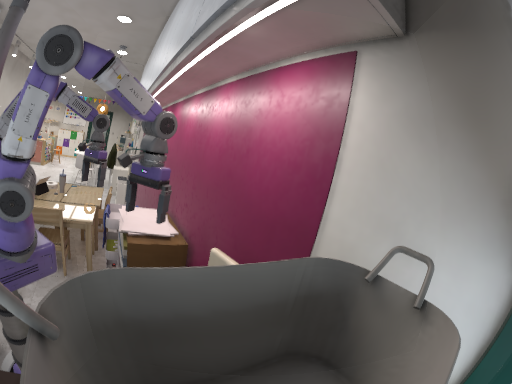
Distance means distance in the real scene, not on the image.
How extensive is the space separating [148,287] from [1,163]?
435mm

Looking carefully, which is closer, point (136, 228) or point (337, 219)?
point (337, 219)

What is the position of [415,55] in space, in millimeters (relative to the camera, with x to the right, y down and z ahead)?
(301, -257, 316)

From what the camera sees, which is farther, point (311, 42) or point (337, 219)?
point (311, 42)

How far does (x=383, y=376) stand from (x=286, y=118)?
0.600 metres

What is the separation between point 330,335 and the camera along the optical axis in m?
0.285

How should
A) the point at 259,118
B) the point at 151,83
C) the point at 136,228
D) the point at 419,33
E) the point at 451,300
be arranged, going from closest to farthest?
the point at 451,300 → the point at 419,33 → the point at 259,118 → the point at 136,228 → the point at 151,83

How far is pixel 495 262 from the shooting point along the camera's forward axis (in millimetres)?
196

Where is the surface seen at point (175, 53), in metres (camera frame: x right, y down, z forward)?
(-0.297, -0.511, 0.723)

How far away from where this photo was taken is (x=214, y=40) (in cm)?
58.9

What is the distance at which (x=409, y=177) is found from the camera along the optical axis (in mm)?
335

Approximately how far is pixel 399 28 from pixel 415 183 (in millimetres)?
301

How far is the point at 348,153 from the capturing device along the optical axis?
44.5 cm

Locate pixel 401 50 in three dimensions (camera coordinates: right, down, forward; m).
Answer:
(0.287, -0.279, 0.339)

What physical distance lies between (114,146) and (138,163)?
5.421 m

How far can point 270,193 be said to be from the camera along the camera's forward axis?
633 mm

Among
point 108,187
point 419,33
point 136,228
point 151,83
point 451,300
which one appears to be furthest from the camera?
point 108,187

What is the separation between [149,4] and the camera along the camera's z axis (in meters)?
1.392

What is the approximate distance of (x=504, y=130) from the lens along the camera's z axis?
194 millimetres

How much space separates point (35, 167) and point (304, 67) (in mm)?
7575

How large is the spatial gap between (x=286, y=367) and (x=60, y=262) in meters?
2.602

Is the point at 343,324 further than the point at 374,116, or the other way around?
the point at 374,116

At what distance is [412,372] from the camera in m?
0.163
